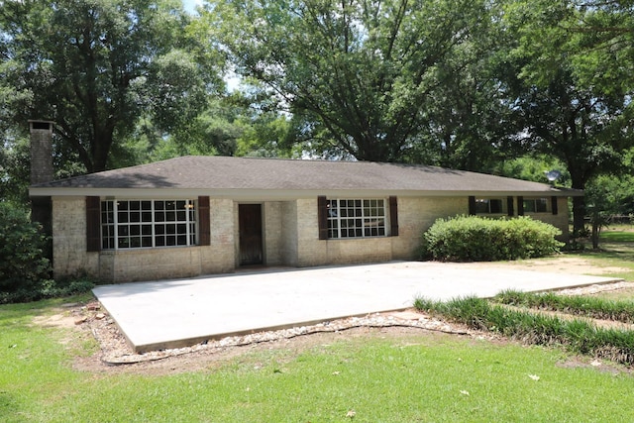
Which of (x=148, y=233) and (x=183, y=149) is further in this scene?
(x=183, y=149)

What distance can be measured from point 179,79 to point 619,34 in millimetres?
18047

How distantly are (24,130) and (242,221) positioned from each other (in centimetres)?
1398

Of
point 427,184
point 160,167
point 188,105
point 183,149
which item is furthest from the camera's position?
point 183,149

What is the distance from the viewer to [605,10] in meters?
16.0

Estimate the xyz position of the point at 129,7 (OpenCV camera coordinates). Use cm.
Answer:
(-923, -1004, 2138)

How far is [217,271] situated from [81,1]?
1457 centimetres

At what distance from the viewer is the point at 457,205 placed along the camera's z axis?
1733 cm

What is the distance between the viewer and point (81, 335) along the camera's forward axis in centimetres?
630

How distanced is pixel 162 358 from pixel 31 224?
758 centimetres

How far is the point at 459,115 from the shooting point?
27.0 metres

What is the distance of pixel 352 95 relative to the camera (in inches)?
1035

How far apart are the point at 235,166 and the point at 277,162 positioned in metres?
2.22

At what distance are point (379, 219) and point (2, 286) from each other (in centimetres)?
1131

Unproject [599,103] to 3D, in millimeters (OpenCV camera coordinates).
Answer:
(15743, -6011, 24188)

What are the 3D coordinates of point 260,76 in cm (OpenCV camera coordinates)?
(-349, -825, 2659)

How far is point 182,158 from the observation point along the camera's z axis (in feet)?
50.3

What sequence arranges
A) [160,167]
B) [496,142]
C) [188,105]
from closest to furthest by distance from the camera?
[160,167], [188,105], [496,142]

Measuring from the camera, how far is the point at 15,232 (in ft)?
32.5

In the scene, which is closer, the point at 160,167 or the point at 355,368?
the point at 355,368

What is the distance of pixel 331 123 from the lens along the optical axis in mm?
29344

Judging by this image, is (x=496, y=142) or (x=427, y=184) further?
(x=496, y=142)

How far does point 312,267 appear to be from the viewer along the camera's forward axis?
545 inches
